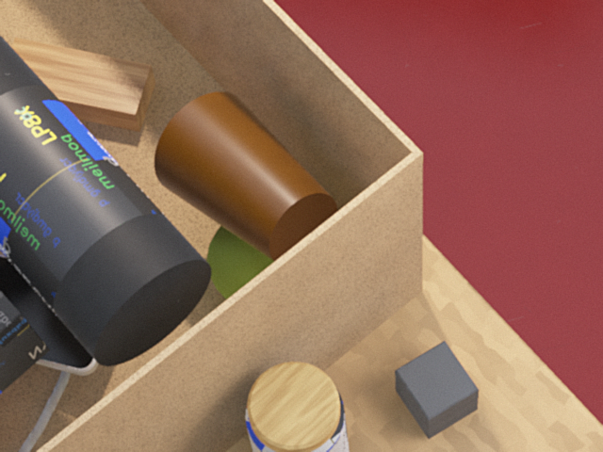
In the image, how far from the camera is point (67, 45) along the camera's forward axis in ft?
4.940

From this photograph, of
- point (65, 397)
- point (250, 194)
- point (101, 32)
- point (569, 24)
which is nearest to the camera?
point (250, 194)

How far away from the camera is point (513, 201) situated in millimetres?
2253

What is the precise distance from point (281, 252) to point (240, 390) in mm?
92

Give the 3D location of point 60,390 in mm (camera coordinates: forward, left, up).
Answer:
(1391, 164, -112)

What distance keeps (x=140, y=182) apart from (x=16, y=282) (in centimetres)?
11.8

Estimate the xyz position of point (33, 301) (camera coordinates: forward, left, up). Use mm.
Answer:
(1401, 184, -52)

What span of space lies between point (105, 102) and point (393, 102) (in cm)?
89.2

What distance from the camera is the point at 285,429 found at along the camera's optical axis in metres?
1.254

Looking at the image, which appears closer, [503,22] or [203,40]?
[203,40]

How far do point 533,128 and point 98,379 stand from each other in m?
0.997

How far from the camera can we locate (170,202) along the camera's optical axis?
145.0cm

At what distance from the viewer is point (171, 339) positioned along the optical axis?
140.8 cm

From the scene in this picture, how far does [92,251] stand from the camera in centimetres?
118.1

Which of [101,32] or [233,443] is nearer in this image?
[233,443]

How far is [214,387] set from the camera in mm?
1266

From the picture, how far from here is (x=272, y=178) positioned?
130.1 cm

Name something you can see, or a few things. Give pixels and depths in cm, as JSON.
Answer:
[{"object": "jar", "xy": [296, 411], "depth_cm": 125.9}]
